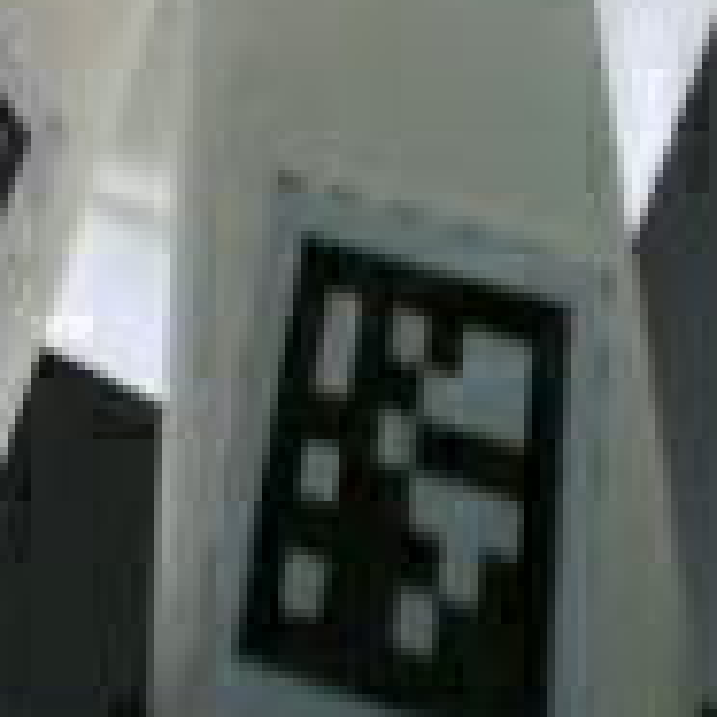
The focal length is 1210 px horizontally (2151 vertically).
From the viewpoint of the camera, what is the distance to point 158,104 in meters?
0.167

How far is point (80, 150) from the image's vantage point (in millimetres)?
136

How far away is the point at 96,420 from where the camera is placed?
239 millimetres

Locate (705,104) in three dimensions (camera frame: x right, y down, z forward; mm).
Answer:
(53, -22, 184)

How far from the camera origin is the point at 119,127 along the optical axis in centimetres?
16.5

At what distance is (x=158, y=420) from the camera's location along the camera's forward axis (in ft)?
0.773

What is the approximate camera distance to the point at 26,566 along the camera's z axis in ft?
0.868

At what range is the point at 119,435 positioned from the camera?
0.787 ft

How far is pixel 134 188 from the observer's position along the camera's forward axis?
0.538 feet

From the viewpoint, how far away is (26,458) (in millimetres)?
248
